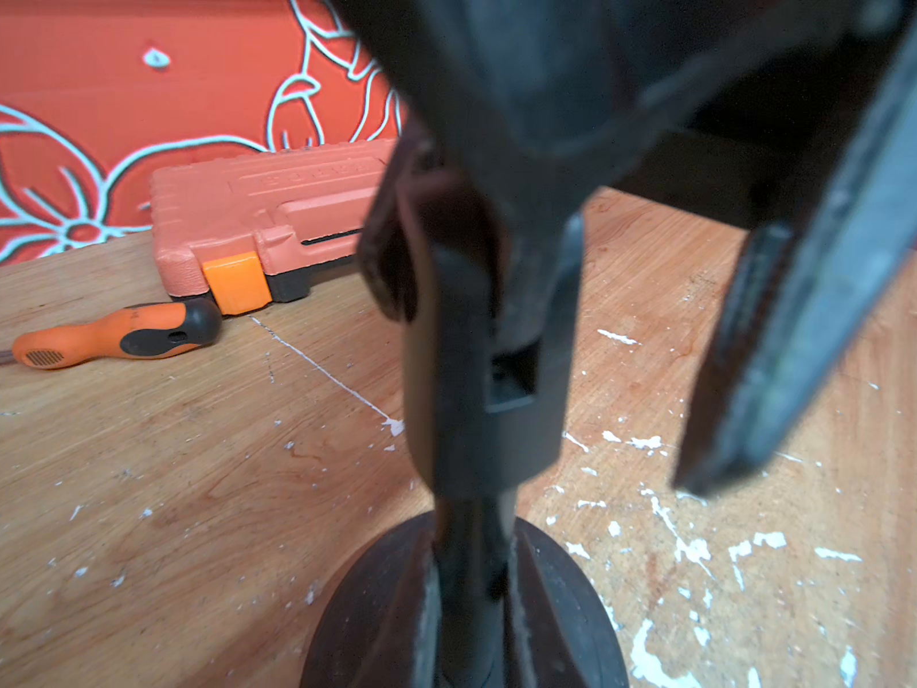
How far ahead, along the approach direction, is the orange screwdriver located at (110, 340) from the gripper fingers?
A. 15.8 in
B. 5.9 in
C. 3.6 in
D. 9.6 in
B.
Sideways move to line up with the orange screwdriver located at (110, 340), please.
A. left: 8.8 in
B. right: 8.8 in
A.
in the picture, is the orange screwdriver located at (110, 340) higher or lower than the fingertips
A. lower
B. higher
B.
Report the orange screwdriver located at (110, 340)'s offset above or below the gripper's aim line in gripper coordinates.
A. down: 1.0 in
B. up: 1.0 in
A.
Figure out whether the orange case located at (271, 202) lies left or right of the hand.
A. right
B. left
B.
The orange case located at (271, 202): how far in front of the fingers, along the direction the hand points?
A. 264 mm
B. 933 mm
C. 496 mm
A.
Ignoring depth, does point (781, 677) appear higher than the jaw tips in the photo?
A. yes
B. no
B.
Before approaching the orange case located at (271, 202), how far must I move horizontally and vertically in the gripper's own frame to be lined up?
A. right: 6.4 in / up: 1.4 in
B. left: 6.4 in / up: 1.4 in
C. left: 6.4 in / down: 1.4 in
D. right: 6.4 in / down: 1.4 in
B.
